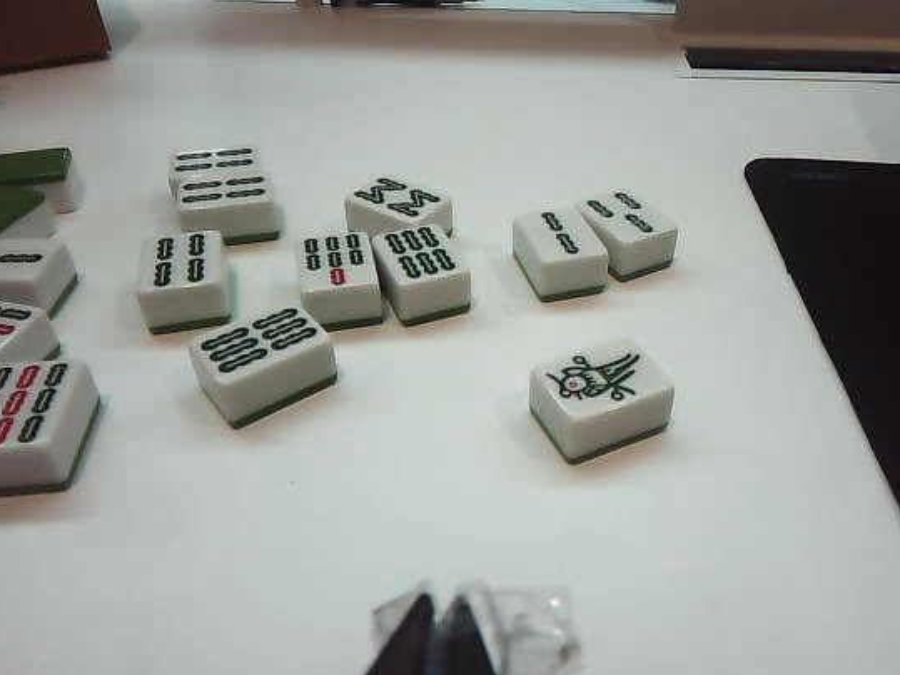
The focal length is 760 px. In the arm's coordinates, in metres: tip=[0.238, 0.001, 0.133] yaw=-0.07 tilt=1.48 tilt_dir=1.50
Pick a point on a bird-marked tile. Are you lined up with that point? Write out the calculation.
Bird-marked tile: at (601, 398)
Where the gripper would land, going straight down: below the image
Offset right in the image: about 0.037 m
Offset up in the image: about 0.145 m
Image right, in the arm's axes = (cos(yaw), sin(yaw)) = (cos(-0.07), sin(-0.07)) = (0.998, -0.070)
Image up, in the arm's axes = (-sin(yaw), cos(yaw)) = (0.070, 0.998)
Move = offset right * image right + offset up * image up = 0.037 * (0.998, -0.070) + 0.145 * (0.070, 0.998) = (0.047, 0.142) m
Goal = tip + move = (0.238, 0.001) + (0.047, 0.142) = (0.285, 0.143) m
Distance to move = sqrt(0.047^2 + 0.142^2) = 0.150 m
Lined up (within 0.02 m)? 0.150 >= 0.02, so no
